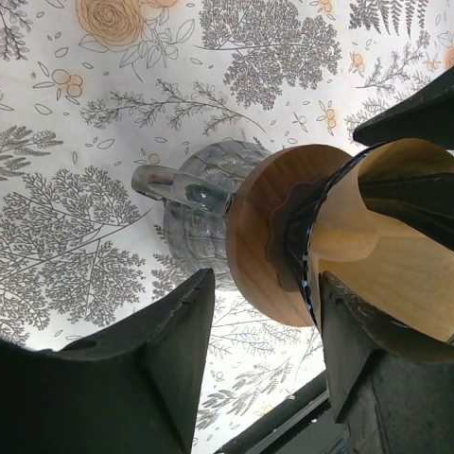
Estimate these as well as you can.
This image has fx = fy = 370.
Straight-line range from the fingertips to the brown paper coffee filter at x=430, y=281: 8.8 centimetres.
